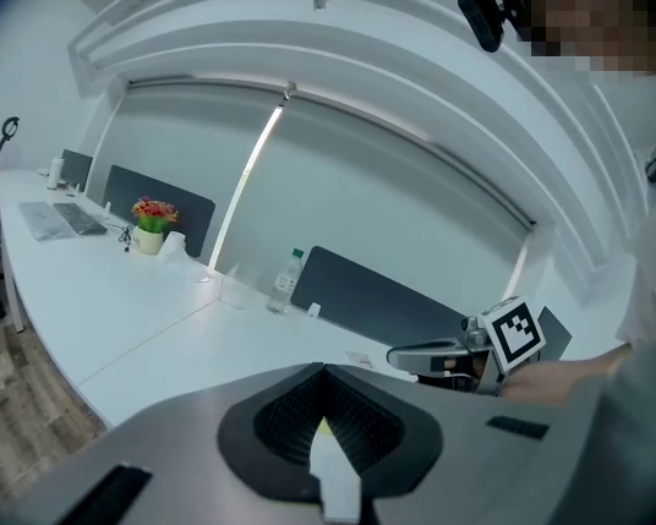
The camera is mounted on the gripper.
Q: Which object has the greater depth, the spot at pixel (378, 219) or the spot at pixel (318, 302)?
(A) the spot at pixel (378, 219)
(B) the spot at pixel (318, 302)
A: A
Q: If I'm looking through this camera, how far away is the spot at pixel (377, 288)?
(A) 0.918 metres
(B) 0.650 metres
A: B
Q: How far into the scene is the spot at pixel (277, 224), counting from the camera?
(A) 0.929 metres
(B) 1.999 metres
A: A
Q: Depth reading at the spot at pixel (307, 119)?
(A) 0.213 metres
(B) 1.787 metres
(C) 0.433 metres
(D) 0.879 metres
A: D
